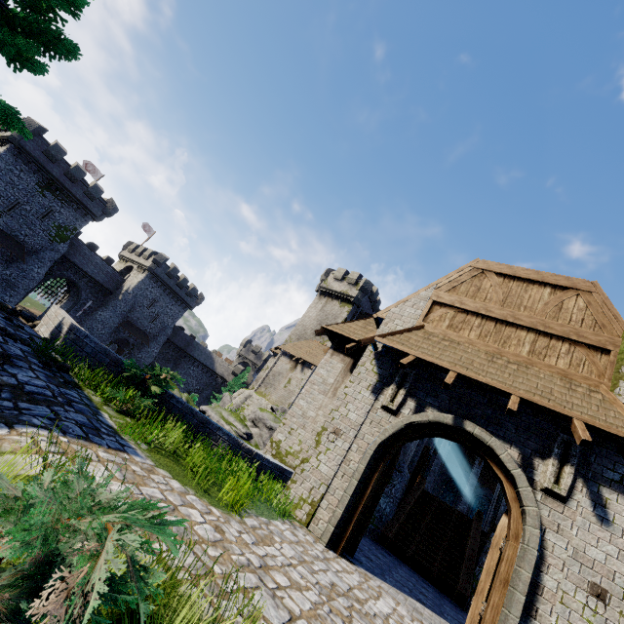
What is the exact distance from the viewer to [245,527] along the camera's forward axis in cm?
484

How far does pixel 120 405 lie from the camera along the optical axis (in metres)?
6.17

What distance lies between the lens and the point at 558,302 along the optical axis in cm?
848

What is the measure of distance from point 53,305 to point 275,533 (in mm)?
10215

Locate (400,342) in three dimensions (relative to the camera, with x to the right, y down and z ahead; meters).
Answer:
(2.42, 0.84, 8.55)

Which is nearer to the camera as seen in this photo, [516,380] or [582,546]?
[582,546]

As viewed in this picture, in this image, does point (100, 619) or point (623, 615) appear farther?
point (623, 615)

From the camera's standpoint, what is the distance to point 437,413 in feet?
24.9

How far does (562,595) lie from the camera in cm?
547

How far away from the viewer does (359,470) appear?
7.41 m

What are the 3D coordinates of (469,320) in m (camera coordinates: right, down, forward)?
(4.55, 0.24, 9.02)

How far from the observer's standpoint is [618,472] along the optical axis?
6137mm

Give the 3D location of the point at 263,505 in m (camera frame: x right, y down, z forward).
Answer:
(-1.04, 4.18, 6.74)

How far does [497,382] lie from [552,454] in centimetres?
171

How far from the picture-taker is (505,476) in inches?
265

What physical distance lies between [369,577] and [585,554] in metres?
4.14

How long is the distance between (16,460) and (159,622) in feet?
5.73

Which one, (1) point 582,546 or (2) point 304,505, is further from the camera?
(2) point 304,505

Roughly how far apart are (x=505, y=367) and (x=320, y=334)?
7.22m

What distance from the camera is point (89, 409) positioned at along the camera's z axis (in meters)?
5.16

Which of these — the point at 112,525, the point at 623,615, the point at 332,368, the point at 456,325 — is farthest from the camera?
the point at 332,368

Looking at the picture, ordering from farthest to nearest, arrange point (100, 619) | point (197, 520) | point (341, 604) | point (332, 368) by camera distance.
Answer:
1. point (332, 368)
2. point (341, 604)
3. point (197, 520)
4. point (100, 619)

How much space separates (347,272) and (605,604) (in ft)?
131
